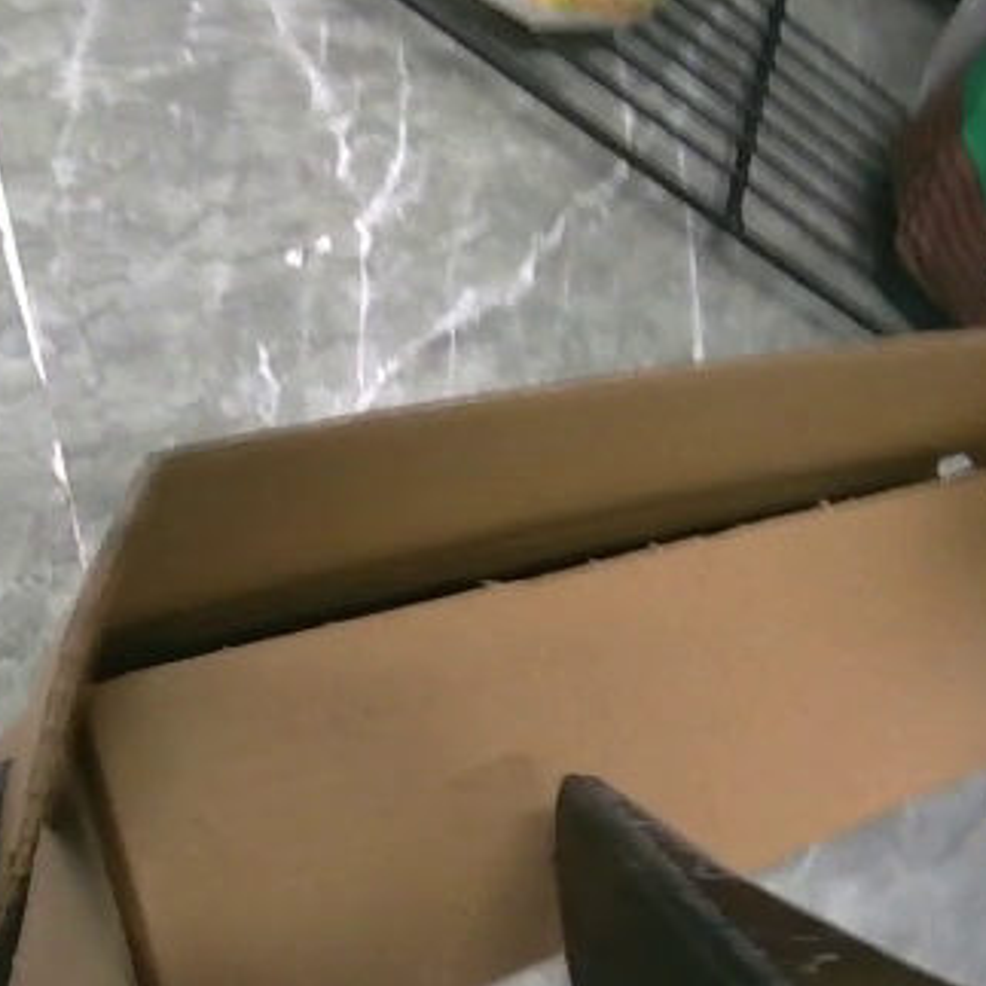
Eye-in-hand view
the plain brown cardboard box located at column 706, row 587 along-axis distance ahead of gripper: 3.9cm
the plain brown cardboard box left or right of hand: right
